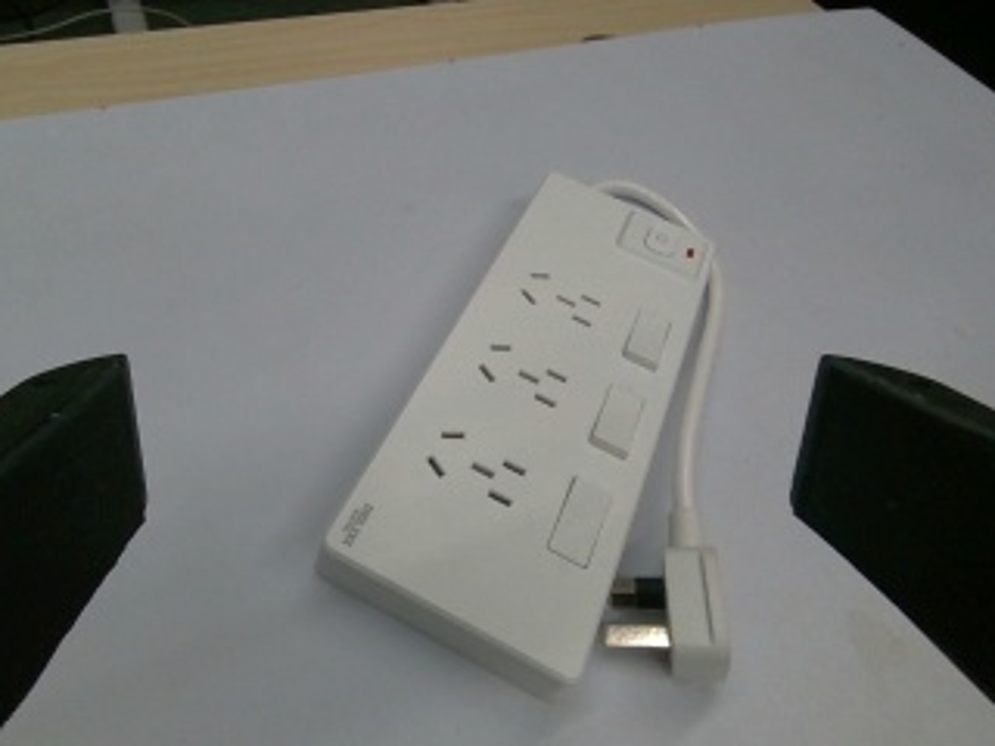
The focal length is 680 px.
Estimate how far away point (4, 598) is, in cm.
6.4
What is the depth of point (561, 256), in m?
0.288
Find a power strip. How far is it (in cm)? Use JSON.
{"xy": [527, 421], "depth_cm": 23.8}
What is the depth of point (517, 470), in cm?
22.7
